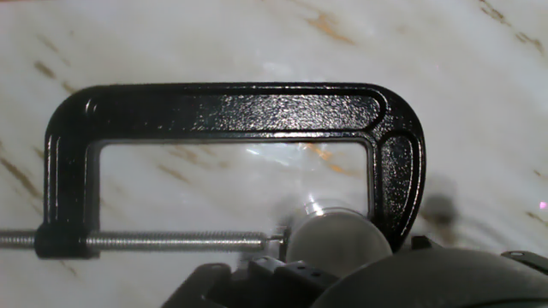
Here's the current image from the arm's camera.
1. Give me the depth of pixel (110, 269). I need it in m. Return JSON.
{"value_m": 0.315}
2. I want to know how far pixel (402, 50) is from the camera. I need it in m. Return JSON.
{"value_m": 0.312}
3. i need the depth for pixel (494, 109)
I need it in m. Return JSON.
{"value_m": 0.307}
4. Please tell me the depth of pixel (163, 256) as seen from the camera. I need it in m. Return JSON.
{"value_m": 0.314}
